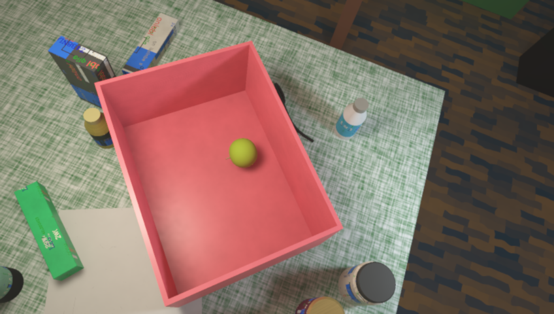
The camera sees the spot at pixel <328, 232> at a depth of 24.4 inches.
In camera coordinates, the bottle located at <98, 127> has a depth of 28.6 inches.
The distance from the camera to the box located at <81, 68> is 27.0 inches.
